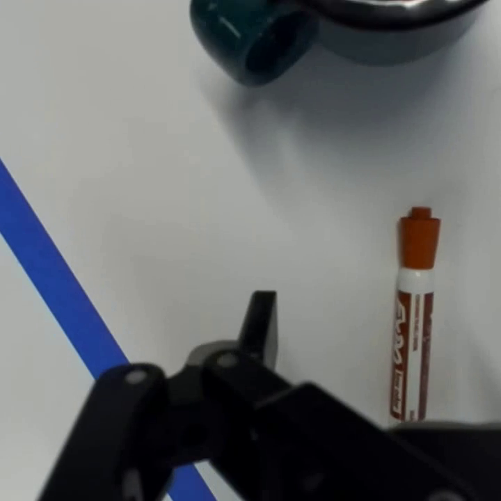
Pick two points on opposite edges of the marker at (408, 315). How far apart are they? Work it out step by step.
Real size ≈ 1.7 cm
Edge pixels: (395, 315), (431, 317)
Size in pixels = √((431 − 395)² + (317 − 315)²) = 36 px
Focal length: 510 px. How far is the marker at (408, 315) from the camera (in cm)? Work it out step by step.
Depth = focal length × real size / size in pixels = 510 × 1.7 / 36 = 24.1 cm
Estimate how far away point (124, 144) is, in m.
0.258
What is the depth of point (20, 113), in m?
0.262
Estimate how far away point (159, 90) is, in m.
0.251
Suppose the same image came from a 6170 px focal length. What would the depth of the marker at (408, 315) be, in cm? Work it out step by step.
Depth = focal length × real size / size in pixels = 6170 × 1.7 / 36 = 291.4 cm
